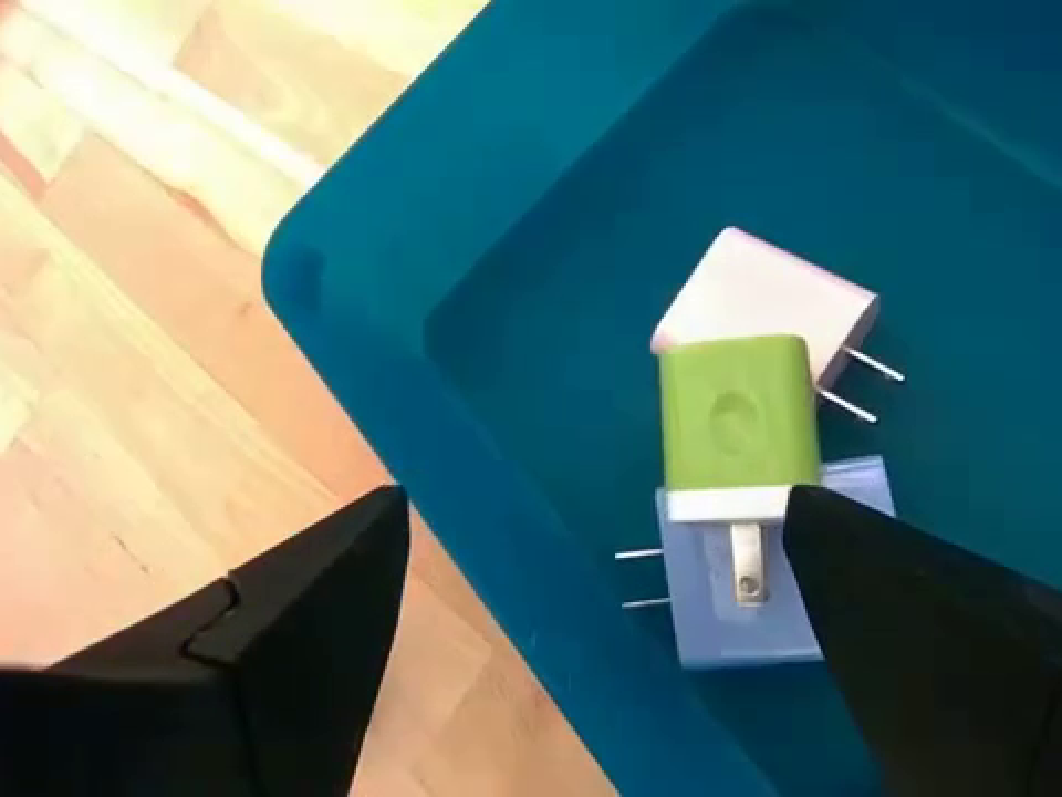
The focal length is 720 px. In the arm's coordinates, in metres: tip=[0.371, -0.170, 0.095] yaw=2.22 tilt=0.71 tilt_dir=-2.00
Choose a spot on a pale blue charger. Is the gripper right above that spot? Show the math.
Pale blue charger: at (711, 629)
Spot straight below the gripper: (699, 540)
Gap right in the image: about 0.001 m
Gap up in the image: about -0.022 m
Image right, in the arm's axes = (cos(yaw), sin(yaw)) = (cos(2.22), sin(2.22)) = (-0.605, 0.797)
Image up, in the arm's axes = (-sin(yaw), cos(yaw)) = (-0.797, -0.605)
Move = gap right * image right + gap up * image up = 0.001 * (-0.605, 0.797) + (-0.022) * (-0.797, -0.605) = (0.017, 0.014) m
Target = tip + move = (0.371, -0.170) + (0.017, 0.014) = (0.388, -0.156) m
Length of the move = sqrt(0.017^2 + 0.014^2) = 0.022 m
Lined up (within 0.02 m)? 0.022 >= 0.02, so no
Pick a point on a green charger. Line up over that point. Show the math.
Green charger: at (737, 417)
Spot straight below the gripper: (699, 540)
Gap right in the image: about 0.014 m
Gap up in the image: about 0.025 m
Image right, in the arm's axes = (cos(yaw), sin(yaw)) = (cos(2.22), sin(2.22)) = (-0.605, 0.797)
Image up, in the arm's axes = (-sin(yaw), cos(yaw)) = (-0.797, -0.605)
Move = gap right * image right + gap up * image up = 0.014 * (-0.605, 0.797) + 0.025 * (-0.797, -0.605) = (-0.028, -0.004) m
Target = tip + move = (0.371, -0.170) + (-0.028, -0.004) = (0.343, -0.174) m
Length of the move = sqrt((-0.028)^2 + (-0.004)^2) = 0.028 m
Lined up already (within 0.02 m)? 0.028 >= 0.02, so no
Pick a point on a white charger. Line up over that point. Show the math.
White charger: at (766, 299)
Spot straight below the gripper: (699, 540)
Gap right in the image: about 0.021 m
Gap up in the image: about 0.059 m
Image right, in the arm's axes = (cos(yaw), sin(yaw)) = (cos(2.22), sin(2.22)) = (-0.605, 0.797)
Image up, in the arm's axes = (-sin(yaw), cos(yaw)) = (-0.797, -0.605)
Move = gap right * image right + gap up * image up = 0.021 * (-0.605, 0.797) + 0.059 * (-0.797, -0.605) = (-0.060, -0.019) m
Target = tip + move = (0.371, -0.170) + (-0.060, -0.019) = (0.311, -0.189) m
Length of the move = sqrt((-0.060)^2 + (-0.019)^2) = 0.063 m
Lined up already (within 0.02 m)? 0.063 >= 0.02, so no
